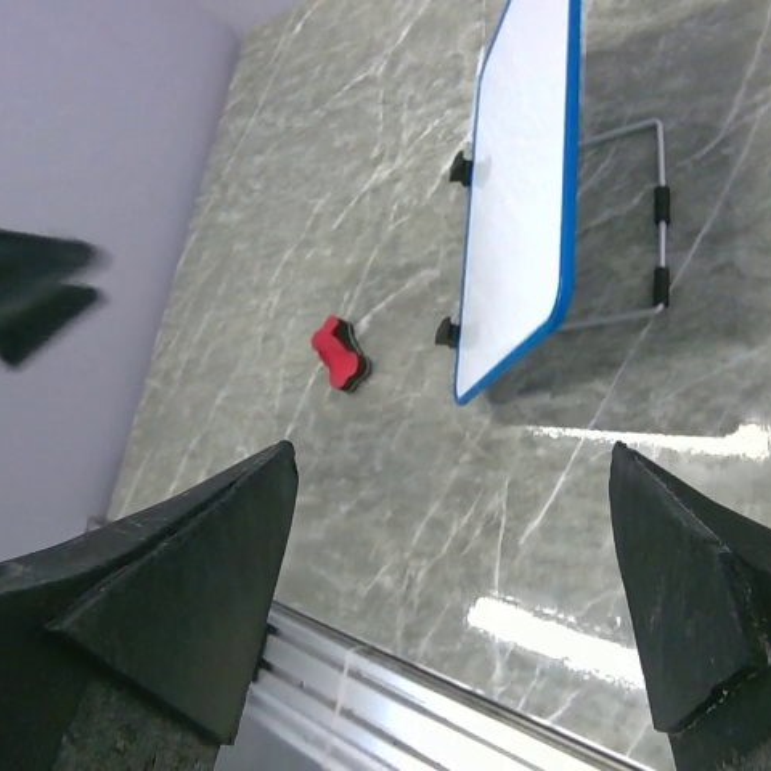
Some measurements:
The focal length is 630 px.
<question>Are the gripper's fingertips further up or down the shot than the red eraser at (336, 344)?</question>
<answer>down</answer>
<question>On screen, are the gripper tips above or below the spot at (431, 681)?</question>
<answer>above</answer>
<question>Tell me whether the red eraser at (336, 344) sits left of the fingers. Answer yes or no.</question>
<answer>yes</answer>
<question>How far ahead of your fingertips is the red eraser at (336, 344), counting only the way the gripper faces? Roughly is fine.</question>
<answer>31 cm</answer>
